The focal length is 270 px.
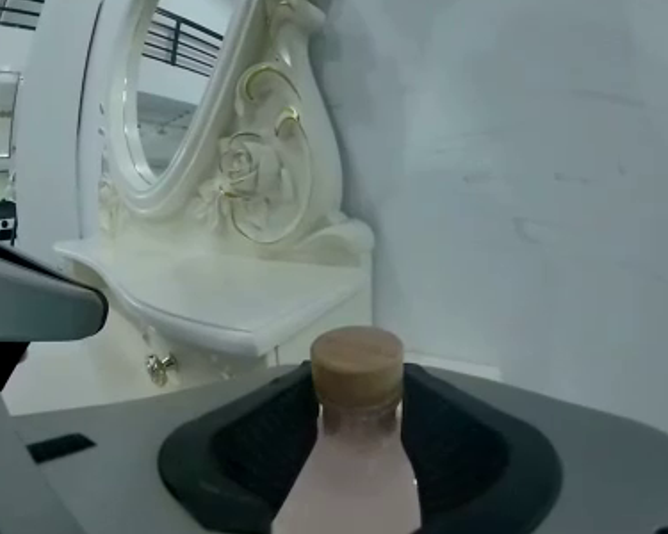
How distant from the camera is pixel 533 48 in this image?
137 millimetres

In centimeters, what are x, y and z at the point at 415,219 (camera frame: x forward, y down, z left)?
(22.0, -4.0, -7.0)

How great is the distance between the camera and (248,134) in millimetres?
241

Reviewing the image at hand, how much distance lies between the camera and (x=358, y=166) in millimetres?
236

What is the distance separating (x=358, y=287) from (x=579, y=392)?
8.51 inches

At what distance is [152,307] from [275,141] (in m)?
0.18

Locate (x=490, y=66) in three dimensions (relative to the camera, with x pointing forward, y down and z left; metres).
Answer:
(0.159, -0.159, -0.125)

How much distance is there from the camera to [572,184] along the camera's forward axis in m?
0.15

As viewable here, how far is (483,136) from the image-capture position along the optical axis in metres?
0.18

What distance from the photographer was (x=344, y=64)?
22.0cm

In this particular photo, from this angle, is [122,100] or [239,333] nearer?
[239,333]

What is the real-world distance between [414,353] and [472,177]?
166 mm

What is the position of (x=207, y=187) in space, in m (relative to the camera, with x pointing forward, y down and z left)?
(0.303, -0.093, 0.155)

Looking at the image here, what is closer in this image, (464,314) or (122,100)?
(464,314)

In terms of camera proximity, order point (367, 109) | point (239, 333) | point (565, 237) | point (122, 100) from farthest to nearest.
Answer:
point (122, 100) > point (367, 109) > point (565, 237) > point (239, 333)

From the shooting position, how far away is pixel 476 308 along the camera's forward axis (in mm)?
208

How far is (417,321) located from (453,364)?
50 millimetres

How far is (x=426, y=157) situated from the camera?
204 mm

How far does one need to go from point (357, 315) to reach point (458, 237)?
10.5 centimetres

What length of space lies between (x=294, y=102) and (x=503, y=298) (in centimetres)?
24.6

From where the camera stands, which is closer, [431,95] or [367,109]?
[431,95]

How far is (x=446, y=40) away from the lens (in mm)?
169

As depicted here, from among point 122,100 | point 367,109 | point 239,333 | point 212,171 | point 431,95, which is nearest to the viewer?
point 239,333
